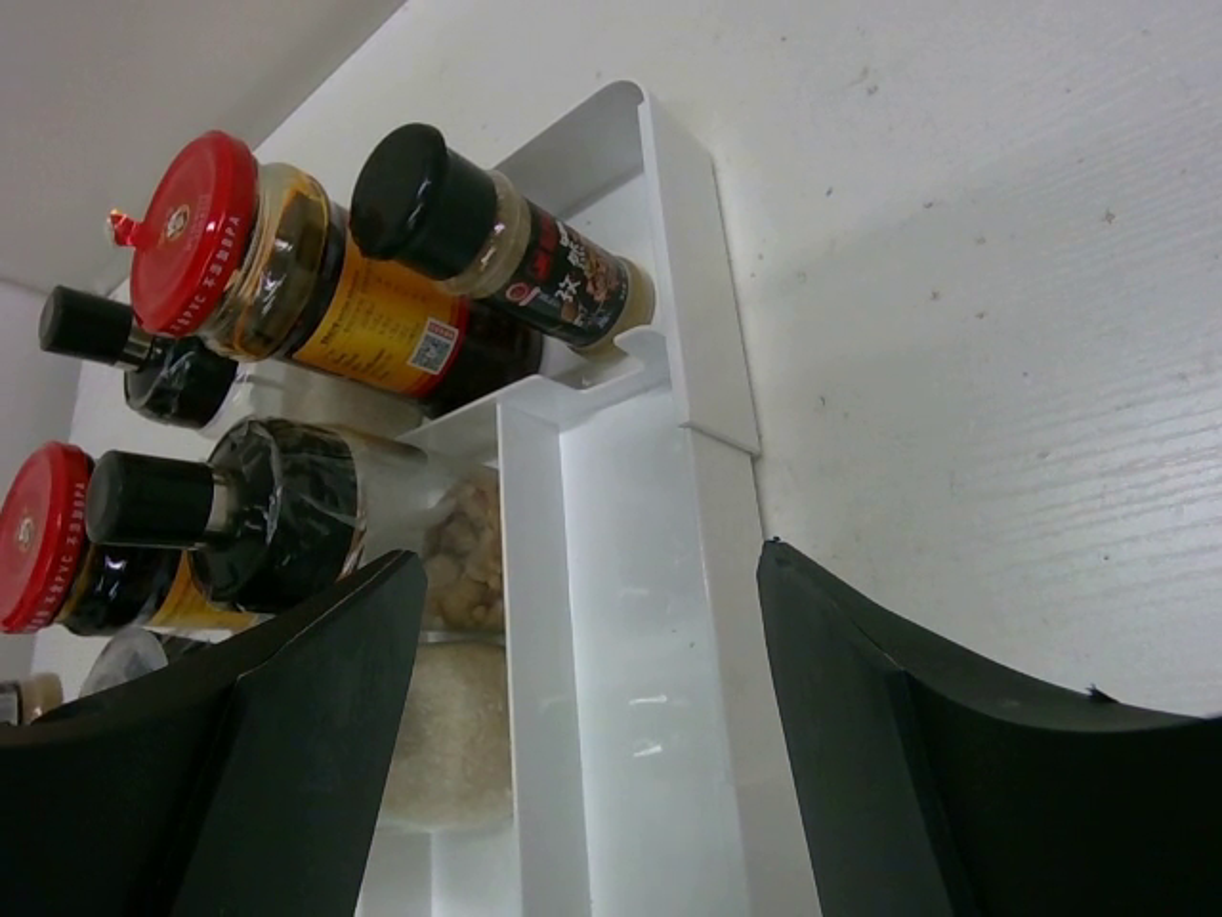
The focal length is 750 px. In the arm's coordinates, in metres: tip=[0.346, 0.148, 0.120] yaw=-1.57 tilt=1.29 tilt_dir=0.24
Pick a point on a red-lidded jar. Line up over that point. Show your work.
Red-lidded jar: at (249, 262)
Going straight down, the gripper lands at: (809, 613)
Offset right in the image: about -0.104 m
Offset up in the image: about 0.099 m
Image right, in the arm's axes = (cos(yaw), sin(yaw)) = (cos(-1.57), sin(-1.57)) = (0.001, -1.000)
Image up, in the arm's axes = (-sin(yaw), cos(yaw)) = (1.000, 0.001)
Move = offset right * image right + offset up * image up = -0.104 * (0.001, -1.000) + 0.099 * (1.000, 0.001) = (0.099, 0.104) m
New position = tip + move = (0.346, 0.148) + (0.099, 0.104) = (0.445, 0.252) m
Length of the move = sqrt(0.099^2 + 0.104^2) = 0.144 m
Lined up before the move (within 0.02 m)? 0.144 >= 0.02, so no
